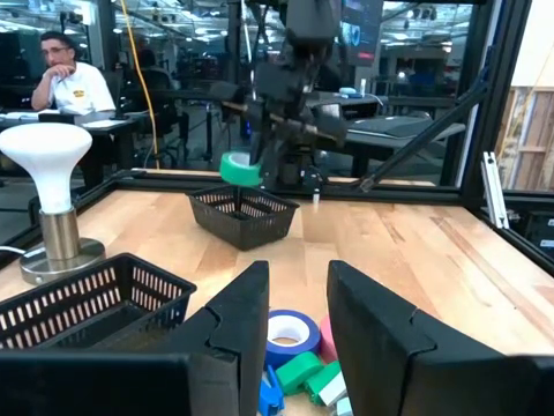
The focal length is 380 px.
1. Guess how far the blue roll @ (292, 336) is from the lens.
The blue roll @ (292, 336) sits about 34.5 cm away.
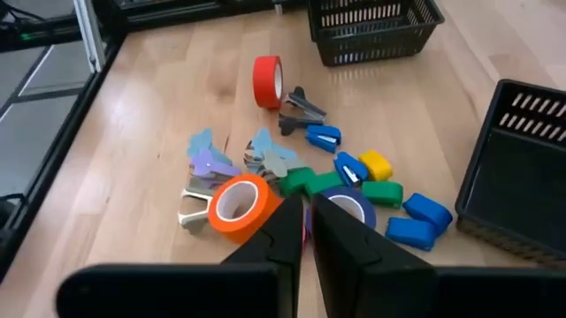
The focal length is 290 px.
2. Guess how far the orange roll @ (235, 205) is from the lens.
The orange roll @ (235, 205) sits about 27.4 cm away.
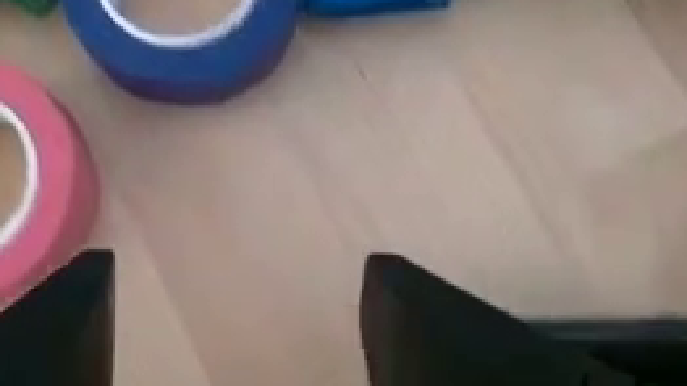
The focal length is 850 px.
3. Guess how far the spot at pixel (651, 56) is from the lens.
The spot at pixel (651, 56) sits about 23.4 cm away.
